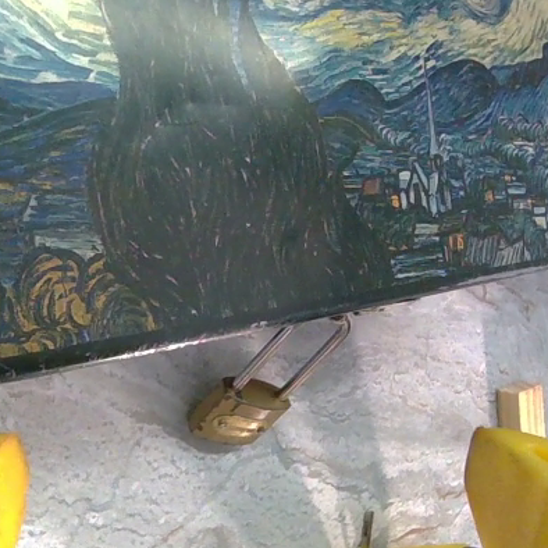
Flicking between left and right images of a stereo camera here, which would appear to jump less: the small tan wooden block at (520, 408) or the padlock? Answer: The small tan wooden block.
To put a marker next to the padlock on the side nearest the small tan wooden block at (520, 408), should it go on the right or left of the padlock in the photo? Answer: Right.
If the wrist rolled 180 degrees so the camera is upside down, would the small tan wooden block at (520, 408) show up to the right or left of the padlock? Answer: Left.
